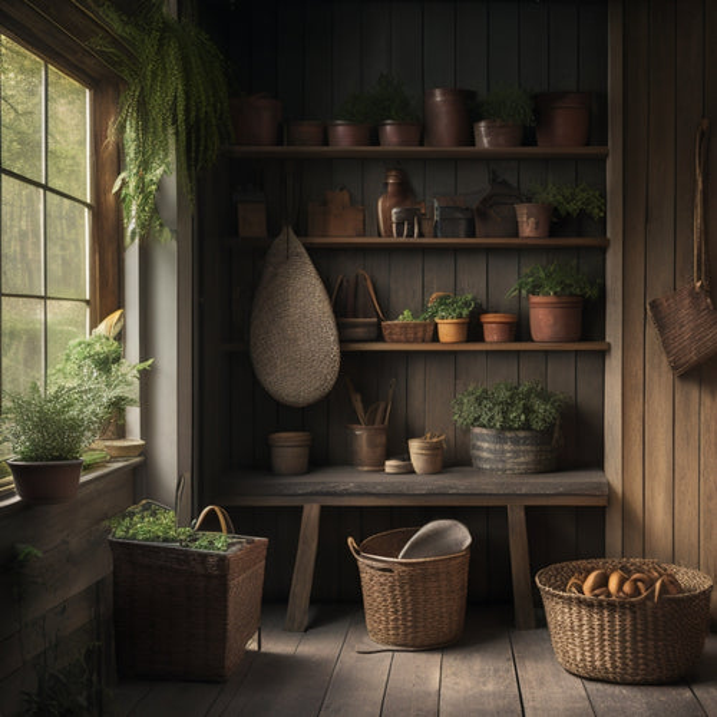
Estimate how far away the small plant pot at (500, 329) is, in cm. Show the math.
Endpoints: (480, 320), (517, 320)
True span ≈ 16.0 cm
Span in the image = 517 - 480 = 37 px
Focal length ≈ 910 px
Distance = focal length × true span / span in the image = 910 × 16.0 / 37 = 393.5 cm
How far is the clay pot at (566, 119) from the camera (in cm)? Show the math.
Endpoints: (535, 119), (590, 119)
True span ≈ 23.3 cm
Span in the image = 590 - 535 = 55 px
Distance = focal length × true span / span in the image = 910 × 23.3 / 55 = 385.5 cm
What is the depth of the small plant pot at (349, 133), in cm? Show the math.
Endpoints: (327, 133), (370, 133)
True span ≈ 18.6 cm
Span in the image = 370 - 327 = 43 px
Distance = focal length × true span / span in the image = 910 × 18.6 / 43 = 393.6 cm
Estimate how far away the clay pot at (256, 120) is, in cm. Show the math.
Endpoints: (256, 94), (256, 146)
True span ≈ 22.5 cm
Span in the image = 146 - 94 = 52 px
Distance = focal length × true span / span in the image = 910 × 22.5 / 52 = 393.8 cm
